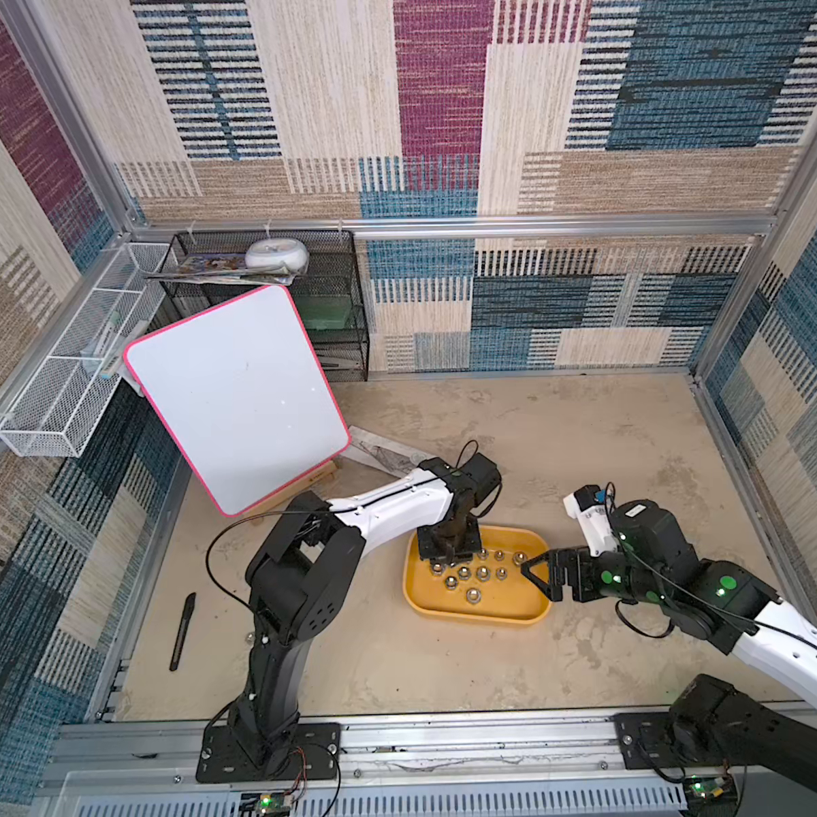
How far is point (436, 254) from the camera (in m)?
1.026
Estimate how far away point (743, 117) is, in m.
0.833
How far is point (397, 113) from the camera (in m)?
0.817
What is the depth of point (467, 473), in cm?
77.3
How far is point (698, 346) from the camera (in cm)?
121.9
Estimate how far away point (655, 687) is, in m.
0.804
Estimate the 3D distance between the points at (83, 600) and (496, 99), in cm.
102.9
